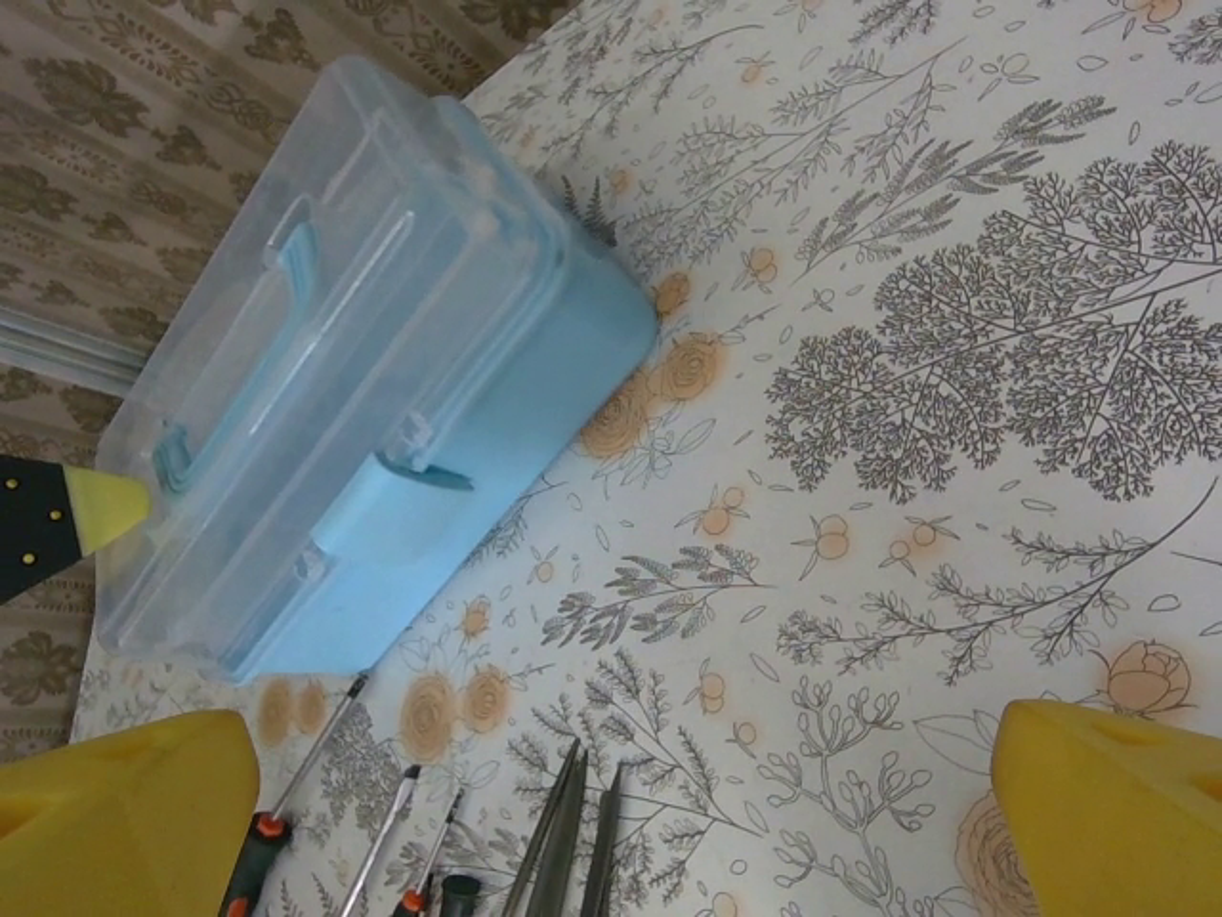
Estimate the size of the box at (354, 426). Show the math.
True size ≈ 25.8 cm
Edges: (206, 671), (512, 167)
Size in the image = √((512 - 206)² + (671 - 167)²) = 590 px
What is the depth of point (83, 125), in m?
0.537
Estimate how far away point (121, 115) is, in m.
0.531
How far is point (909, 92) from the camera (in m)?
0.278
